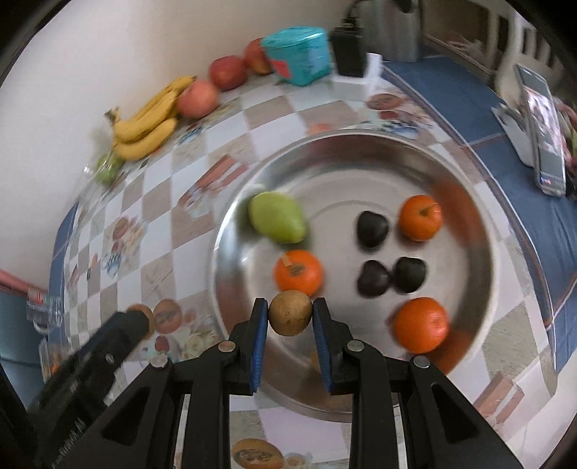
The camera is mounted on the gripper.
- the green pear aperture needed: 0.037 m.
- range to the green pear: 0.167 m.
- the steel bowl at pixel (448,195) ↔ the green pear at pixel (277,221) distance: 0.145 m.
